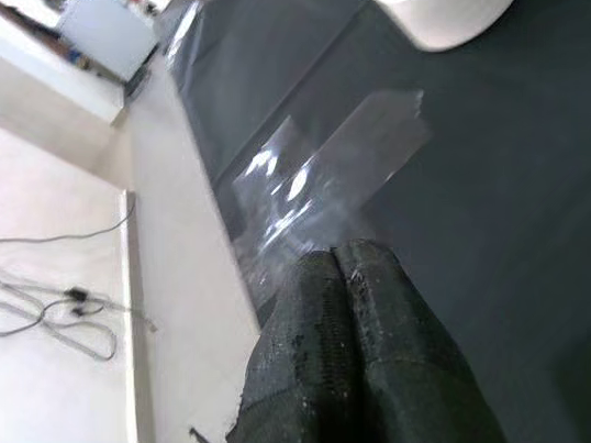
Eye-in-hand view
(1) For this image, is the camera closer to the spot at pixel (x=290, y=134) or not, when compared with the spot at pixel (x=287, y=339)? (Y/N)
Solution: N
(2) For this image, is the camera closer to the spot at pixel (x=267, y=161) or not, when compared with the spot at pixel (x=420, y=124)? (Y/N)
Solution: N
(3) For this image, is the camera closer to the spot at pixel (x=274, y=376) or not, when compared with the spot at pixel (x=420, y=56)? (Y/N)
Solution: Y
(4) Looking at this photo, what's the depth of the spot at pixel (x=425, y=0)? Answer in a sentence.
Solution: Along the camera's viewing axis, the spot at pixel (x=425, y=0) is 17.1 cm out.
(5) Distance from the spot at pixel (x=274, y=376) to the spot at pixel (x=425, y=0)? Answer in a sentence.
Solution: The Euclidean distance from the spot at pixel (x=425, y=0) to the spot at pixel (x=274, y=376) measures 16.4 cm.
